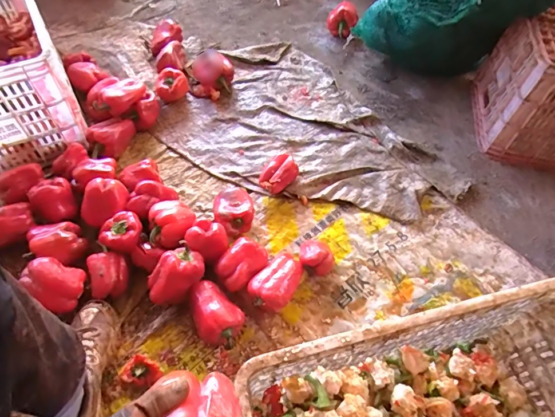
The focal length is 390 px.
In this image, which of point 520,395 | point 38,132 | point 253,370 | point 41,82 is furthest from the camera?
point 38,132

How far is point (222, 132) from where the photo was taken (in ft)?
3.661

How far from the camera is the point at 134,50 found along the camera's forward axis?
1267 millimetres

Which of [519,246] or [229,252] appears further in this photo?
[519,246]

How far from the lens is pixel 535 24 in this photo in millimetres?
978

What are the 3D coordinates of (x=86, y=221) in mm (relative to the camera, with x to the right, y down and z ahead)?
(-416, 29, 856)

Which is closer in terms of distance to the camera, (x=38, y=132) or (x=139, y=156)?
(x=38, y=132)

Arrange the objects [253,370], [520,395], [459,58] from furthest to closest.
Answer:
[459,58], [520,395], [253,370]

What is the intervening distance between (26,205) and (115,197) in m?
0.186

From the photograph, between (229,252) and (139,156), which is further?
(139,156)

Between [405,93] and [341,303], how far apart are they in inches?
29.56

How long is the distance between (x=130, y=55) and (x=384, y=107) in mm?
816

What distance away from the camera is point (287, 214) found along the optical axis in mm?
972

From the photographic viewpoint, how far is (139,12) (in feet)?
4.685

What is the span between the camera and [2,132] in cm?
89.2

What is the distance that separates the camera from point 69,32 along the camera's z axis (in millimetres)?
1317

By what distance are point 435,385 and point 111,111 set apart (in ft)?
3.212

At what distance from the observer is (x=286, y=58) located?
51.04 inches

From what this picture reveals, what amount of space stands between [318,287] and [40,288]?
55.7 cm

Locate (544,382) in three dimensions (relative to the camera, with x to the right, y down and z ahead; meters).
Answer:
(0.451, 0.294, 0.665)

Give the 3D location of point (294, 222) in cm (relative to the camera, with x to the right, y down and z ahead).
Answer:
(4.2, 3.4, 95.9)

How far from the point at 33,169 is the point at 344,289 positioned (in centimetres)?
76.8

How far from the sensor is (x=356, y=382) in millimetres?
594
